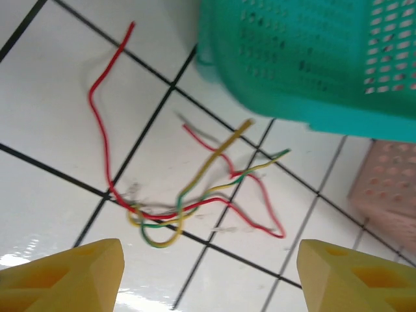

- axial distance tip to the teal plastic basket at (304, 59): 208 mm
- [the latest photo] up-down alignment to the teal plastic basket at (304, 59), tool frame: up 46 mm
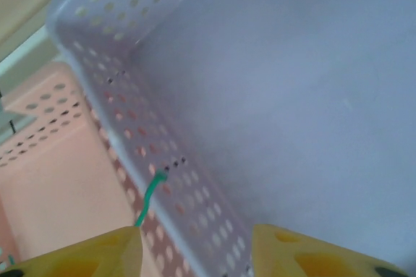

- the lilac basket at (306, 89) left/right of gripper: right
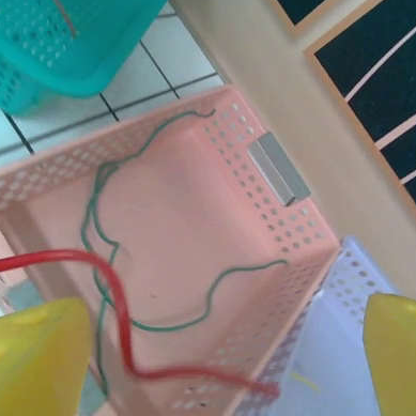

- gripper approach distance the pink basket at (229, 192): 351 mm
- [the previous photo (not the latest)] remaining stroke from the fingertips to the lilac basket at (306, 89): 136 mm
